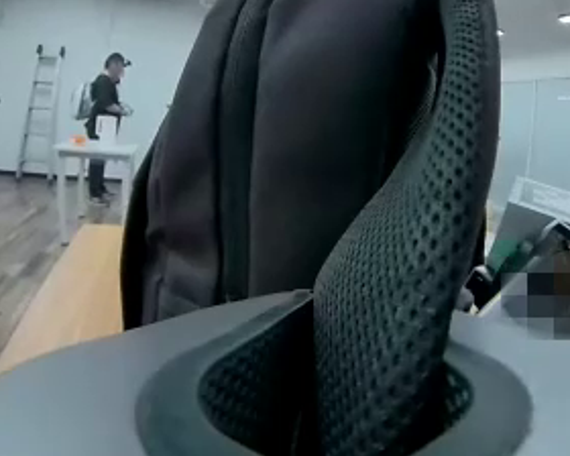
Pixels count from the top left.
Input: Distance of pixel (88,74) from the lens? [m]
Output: ~3.59 metres
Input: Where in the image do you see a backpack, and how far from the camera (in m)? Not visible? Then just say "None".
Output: (271,151), 0.12 metres
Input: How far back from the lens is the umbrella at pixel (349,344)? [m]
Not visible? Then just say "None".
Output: None
